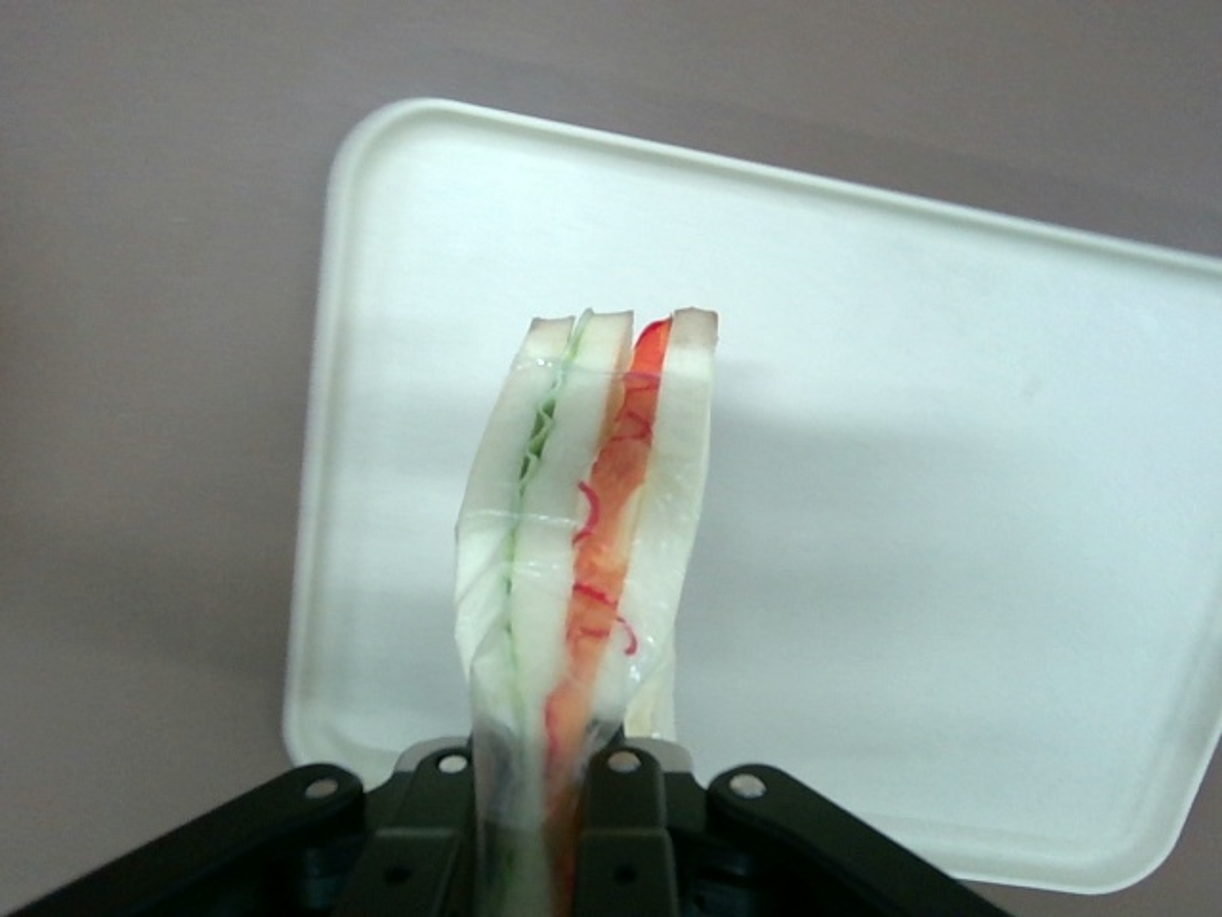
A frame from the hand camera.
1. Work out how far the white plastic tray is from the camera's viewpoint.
Roughly 29.8cm
